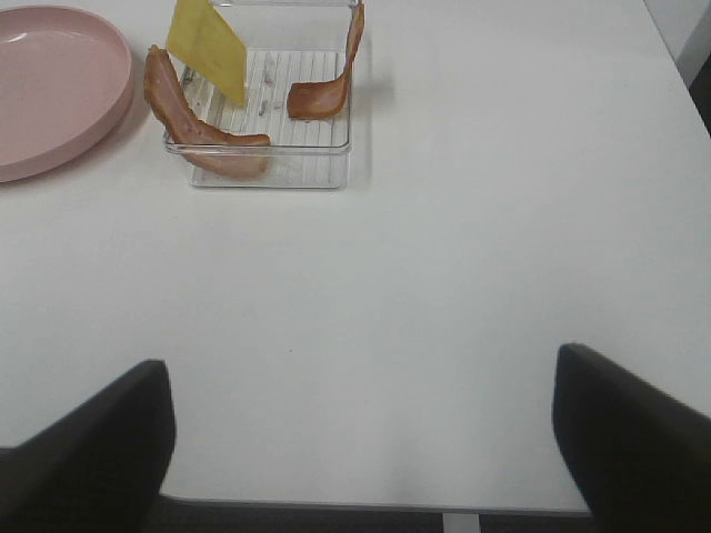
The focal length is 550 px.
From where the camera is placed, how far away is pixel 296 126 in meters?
0.468

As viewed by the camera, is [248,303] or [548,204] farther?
[548,204]

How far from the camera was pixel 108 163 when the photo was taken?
0.443 m

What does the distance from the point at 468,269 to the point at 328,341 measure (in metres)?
0.111

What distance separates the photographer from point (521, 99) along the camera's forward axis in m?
0.488

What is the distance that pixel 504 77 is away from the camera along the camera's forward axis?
505 millimetres

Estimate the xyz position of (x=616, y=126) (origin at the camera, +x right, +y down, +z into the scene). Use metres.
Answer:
(0.218, -0.100, 0.469)

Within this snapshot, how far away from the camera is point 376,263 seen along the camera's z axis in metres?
0.390

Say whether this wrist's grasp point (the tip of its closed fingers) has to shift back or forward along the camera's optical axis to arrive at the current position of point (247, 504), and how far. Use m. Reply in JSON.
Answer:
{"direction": "forward", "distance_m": 0.183}

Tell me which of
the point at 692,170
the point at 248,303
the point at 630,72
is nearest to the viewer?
the point at 248,303

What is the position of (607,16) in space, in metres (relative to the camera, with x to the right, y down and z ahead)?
(0.249, -0.227, 0.555)

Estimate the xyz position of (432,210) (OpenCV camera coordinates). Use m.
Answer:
(0.058, -0.026, 0.418)

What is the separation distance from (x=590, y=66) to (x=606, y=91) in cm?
3.5

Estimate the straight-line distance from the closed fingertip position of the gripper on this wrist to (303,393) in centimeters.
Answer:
22.7

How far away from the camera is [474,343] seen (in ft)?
1.169

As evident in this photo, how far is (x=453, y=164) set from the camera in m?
0.444

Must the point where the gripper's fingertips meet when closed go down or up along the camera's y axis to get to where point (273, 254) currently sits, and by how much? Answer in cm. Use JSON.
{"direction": "up", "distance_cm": 2.4}

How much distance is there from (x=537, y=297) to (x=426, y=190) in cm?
11.6

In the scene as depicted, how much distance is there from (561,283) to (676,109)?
0.718 feet

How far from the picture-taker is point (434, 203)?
1.382 ft

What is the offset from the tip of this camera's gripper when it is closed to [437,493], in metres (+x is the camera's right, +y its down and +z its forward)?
(0.045, 0.105, 0.186)

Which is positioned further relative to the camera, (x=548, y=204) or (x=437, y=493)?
(x=548, y=204)

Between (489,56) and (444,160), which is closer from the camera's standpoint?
(444,160)

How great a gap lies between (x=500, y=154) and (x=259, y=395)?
266 mm

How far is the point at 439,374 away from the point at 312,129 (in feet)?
0.764

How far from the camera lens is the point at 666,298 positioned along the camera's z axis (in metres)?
0.376

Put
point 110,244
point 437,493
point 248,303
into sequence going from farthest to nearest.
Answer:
1. point 110,244
2. point 248,303
3. point 437,493
